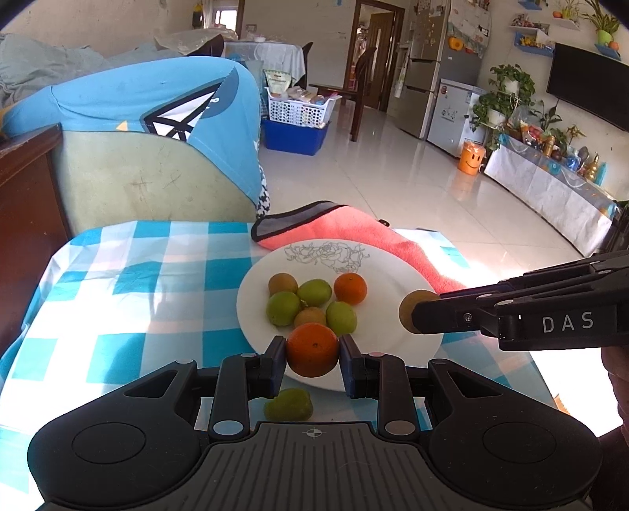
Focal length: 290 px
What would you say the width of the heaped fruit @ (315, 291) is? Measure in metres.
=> 0.027m
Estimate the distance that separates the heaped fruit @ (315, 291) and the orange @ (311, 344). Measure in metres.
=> 0.131m
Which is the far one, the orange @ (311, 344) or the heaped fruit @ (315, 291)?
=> the heaped fruit
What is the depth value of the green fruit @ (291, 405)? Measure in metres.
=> 0.186m
